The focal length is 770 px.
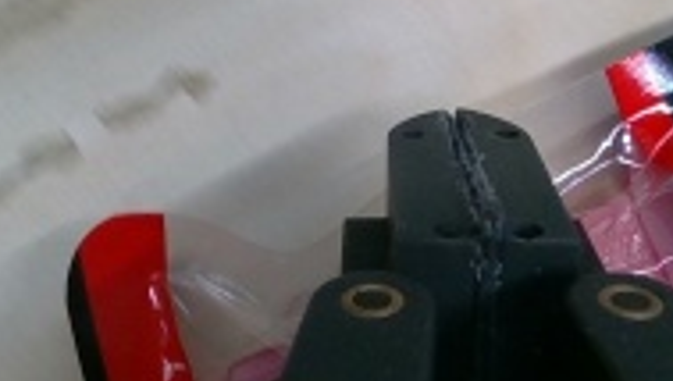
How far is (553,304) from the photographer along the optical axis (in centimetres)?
7.7

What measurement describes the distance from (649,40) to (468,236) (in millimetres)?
80

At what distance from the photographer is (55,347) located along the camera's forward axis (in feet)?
0.387

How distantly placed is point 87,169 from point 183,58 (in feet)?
0.077

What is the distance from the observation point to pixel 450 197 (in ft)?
0.275

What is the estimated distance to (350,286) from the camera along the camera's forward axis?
75 mm

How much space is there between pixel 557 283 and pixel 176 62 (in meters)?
0.077

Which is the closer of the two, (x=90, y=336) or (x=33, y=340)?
(x=90, y=336)

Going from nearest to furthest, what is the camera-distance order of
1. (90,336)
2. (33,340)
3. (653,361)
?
(653,361), (90,336), (33,340)

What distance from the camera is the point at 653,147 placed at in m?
0.108

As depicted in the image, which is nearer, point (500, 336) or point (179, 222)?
point (500, 336)

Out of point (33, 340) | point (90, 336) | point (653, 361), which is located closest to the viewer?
point (653, 361)

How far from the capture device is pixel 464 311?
0.078 metres

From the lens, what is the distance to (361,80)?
0.427 feet

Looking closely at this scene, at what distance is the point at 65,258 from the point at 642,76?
91mm

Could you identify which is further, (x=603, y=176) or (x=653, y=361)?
(x=603, y=176)

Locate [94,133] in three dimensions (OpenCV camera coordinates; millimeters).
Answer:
(-38, -9, 125)

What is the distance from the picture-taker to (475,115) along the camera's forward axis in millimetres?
103

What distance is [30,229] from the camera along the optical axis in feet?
0.398

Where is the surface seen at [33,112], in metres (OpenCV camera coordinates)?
(-0.048, -0.013, 0.125)

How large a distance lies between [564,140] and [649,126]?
1.3 cm

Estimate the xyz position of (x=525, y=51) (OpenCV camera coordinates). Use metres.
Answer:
(0.034, -0.025, 0.134)

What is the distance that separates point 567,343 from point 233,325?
0.138ft
